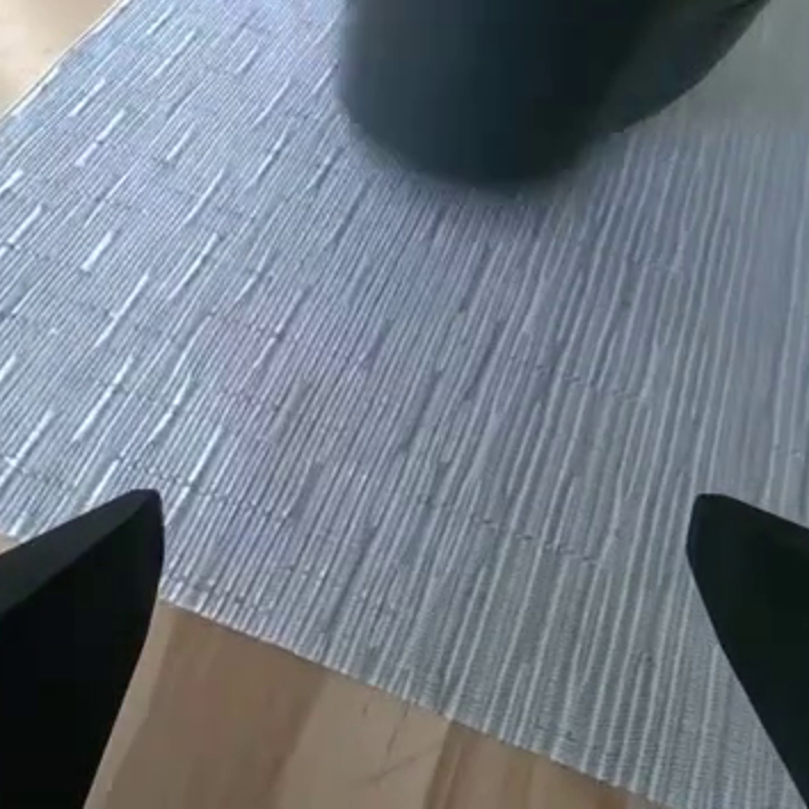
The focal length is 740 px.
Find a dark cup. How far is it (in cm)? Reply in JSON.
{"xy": [497, 74], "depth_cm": 21.9}
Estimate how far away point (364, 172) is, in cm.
27.3
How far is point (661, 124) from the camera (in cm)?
29.2
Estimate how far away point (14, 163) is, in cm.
26.9
